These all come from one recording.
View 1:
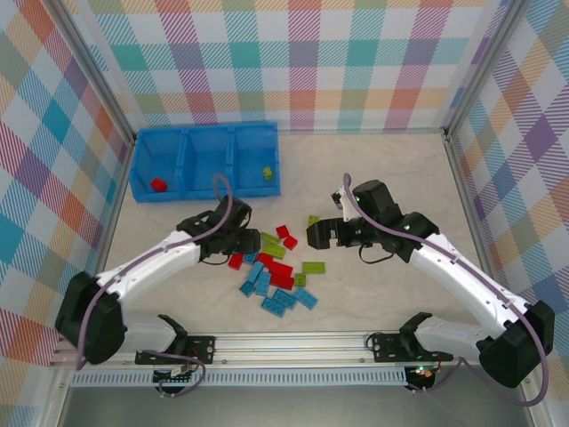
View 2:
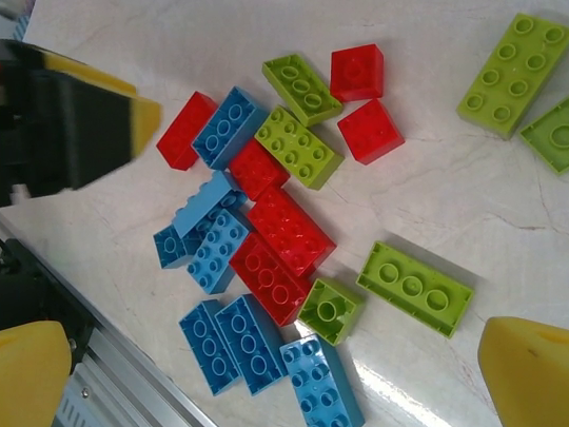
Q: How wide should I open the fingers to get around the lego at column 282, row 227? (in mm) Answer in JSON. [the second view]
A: {"value_mm": 36}
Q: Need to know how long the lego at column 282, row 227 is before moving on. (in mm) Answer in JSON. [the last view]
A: {"value_mm": 67}
